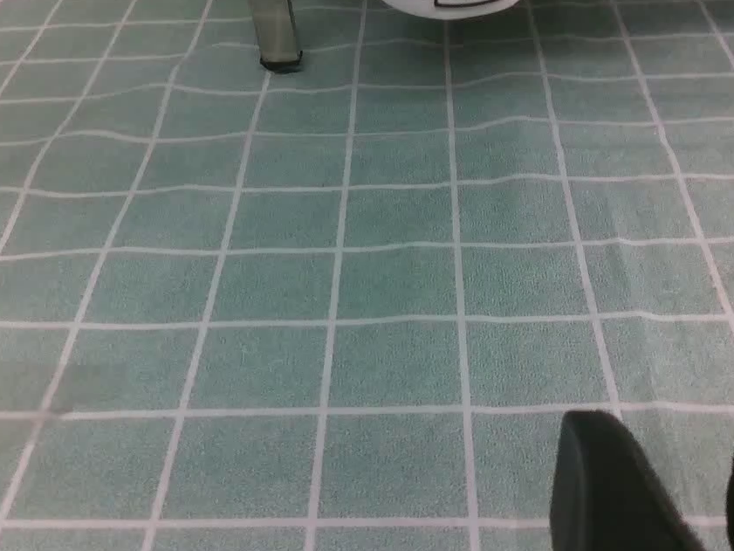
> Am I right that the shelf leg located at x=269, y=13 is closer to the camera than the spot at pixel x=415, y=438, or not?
No
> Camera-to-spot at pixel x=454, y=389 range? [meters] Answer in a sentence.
The distance between the lens and the spot at pixel x=454, y=389 is 0.263 m.
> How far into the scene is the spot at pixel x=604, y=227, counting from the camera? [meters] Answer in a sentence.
In this image, the depth of the spot at pixel x=604, y=227 is roughly 0.314 m.
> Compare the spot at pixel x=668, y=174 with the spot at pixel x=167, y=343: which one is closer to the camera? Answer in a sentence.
Between the spot at pixel x=668, y=174 and the spot at pixel x=167, y=343, the one closer to the camera is the spot at pixel x=167, y=343.
